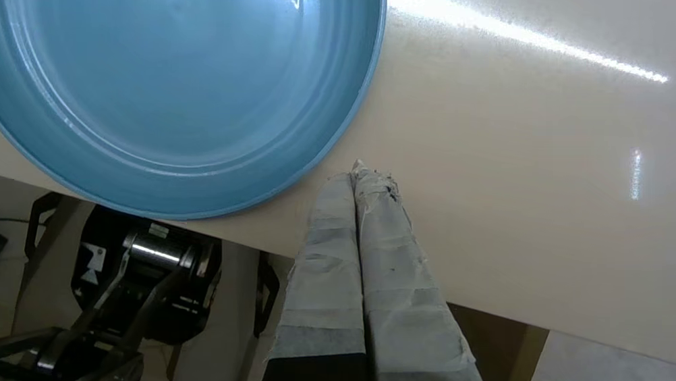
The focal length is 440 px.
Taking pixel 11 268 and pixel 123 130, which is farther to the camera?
pixel 11 268

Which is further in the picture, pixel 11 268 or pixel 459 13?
pixel 11 268

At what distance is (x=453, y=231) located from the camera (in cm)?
24.2

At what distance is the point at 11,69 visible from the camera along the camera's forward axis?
0.207 m

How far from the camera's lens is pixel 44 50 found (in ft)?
0.693

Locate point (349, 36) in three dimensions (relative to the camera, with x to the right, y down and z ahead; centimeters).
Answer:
(0.5, -7.2, 20.9)

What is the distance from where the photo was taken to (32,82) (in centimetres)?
21.1

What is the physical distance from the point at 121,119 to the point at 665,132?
280 millimetres

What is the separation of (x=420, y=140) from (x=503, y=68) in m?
0.053

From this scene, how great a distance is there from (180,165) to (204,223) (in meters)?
0.034

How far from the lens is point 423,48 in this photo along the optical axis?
0.220 meters

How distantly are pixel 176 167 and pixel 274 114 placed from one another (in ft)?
0.188

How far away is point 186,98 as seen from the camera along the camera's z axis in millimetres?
220

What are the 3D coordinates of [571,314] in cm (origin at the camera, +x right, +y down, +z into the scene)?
(13.4, 7.1, 25.4)

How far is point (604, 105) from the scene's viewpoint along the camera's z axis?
23.0cm

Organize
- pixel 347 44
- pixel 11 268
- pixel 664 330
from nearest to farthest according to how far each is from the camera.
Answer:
pixel 347 44 < pixel 664 330 < pixel 11 268

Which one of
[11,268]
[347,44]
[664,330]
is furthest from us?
[11,268]

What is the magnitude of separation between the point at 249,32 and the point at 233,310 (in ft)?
2.840

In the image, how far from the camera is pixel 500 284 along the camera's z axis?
0.817 feet

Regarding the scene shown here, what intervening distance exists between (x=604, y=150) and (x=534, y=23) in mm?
76

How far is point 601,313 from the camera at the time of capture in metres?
0.255

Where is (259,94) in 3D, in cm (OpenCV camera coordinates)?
(-4.0, -4.8, 22.0)
